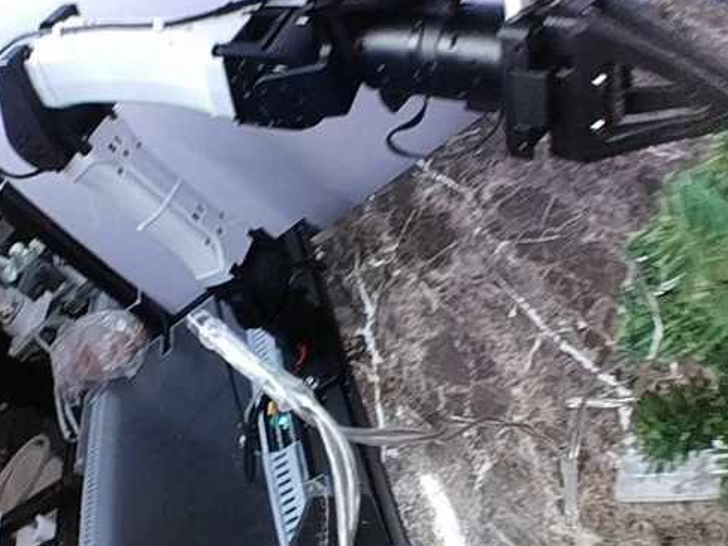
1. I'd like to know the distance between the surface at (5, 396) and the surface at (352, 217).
Just about 3482 millimeters.
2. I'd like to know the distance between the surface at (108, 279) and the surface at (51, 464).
Just about 661 millimeters.
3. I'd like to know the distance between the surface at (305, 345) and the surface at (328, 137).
Just about 294 millimeters.
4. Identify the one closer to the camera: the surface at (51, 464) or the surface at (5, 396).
The surface at (51, 464) is closest.
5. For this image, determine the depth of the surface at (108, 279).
Depth: 723 millimeters.
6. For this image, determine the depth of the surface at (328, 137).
697 millimeters from the camera.
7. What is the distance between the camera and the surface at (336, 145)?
The depth is 707 millimeters.
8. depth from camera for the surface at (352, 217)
The camera is 707 millimeters from the surface at (352, 217).
